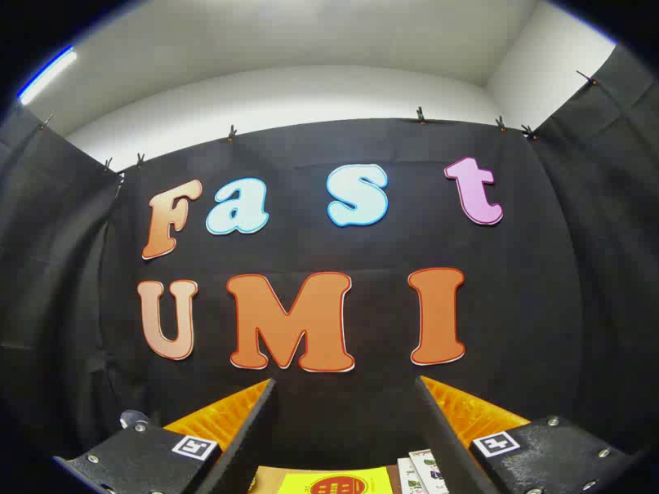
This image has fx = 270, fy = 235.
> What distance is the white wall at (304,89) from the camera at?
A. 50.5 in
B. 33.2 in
A. 50.5 in
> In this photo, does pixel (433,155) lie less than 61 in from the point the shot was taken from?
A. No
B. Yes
B. Yes
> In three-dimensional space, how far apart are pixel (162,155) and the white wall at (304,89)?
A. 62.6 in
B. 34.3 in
B. 34.3 in
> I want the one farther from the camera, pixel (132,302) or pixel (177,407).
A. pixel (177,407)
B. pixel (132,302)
B. pixel (132,302)
